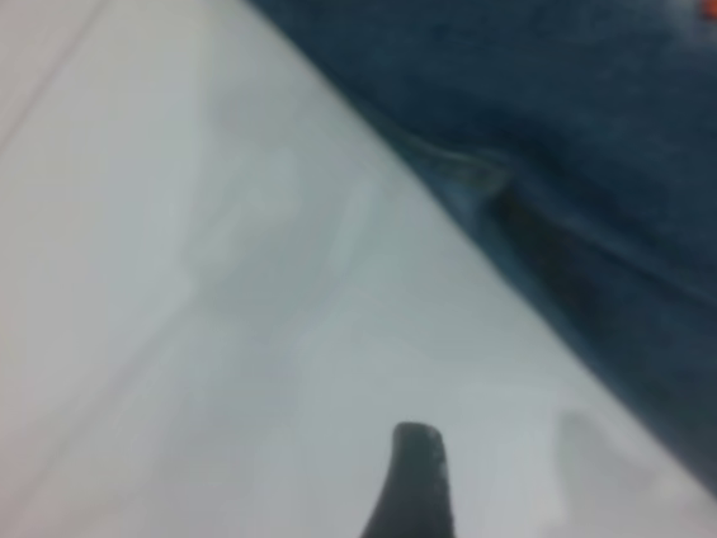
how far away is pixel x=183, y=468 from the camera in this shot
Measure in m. 0.343
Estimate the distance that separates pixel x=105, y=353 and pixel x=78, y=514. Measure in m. 0.074
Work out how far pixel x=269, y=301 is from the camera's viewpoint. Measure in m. 0.345
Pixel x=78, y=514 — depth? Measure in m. 0.356
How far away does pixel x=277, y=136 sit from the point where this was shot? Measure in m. 0.359
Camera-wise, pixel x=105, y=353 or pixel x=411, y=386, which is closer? pixel x=411, y=386
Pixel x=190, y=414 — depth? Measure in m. 0.347
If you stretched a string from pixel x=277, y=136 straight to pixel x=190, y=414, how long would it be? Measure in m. 0.133
